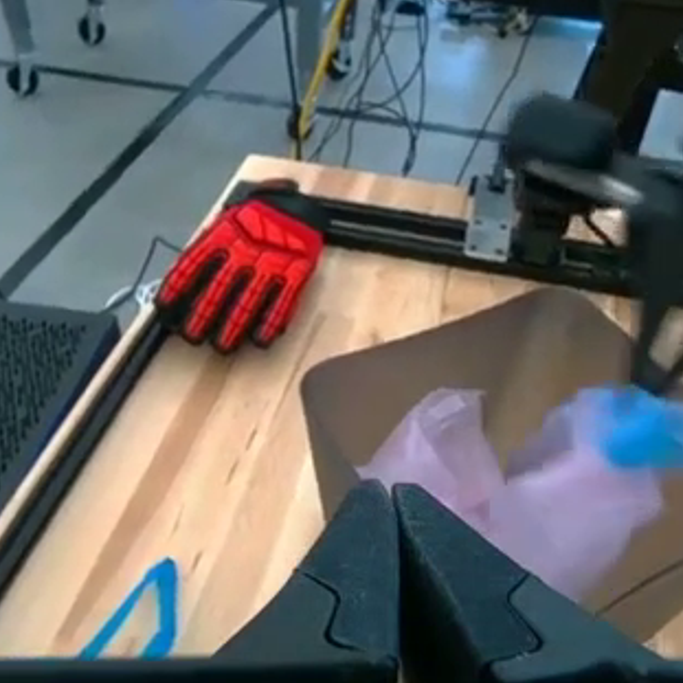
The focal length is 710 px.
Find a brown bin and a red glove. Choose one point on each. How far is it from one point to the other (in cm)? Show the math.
Brown bin: at (539, 348), depth ≈ 40.9 cm
Red glove: at (236, 280), depth ≈ 71.6 cm
Gap in the image plane ≈ 23.5 cm
Depth gap = 71.6 − 40.9 = 30.7 cm
Distance = √(gap in the image plane² + depth gap²) = √(23.5² + 30.7²) = 38.7 cm
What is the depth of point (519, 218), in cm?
85.9
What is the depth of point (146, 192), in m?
2.470
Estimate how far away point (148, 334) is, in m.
0.730
